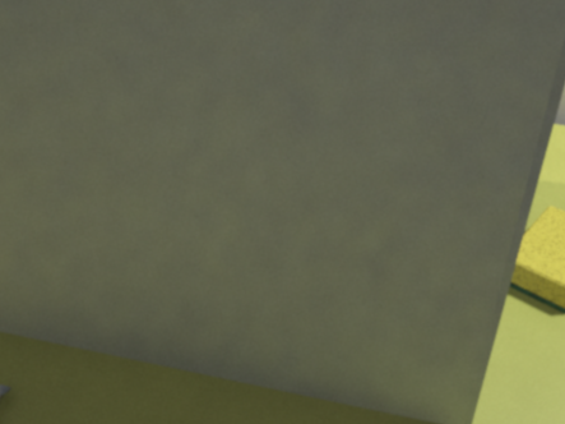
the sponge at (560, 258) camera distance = 552 mm
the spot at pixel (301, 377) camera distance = 471 mm
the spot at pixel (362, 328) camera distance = 417 mm
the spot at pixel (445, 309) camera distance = 384 mm
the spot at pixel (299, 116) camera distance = 328 mm
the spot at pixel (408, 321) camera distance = 400 mm
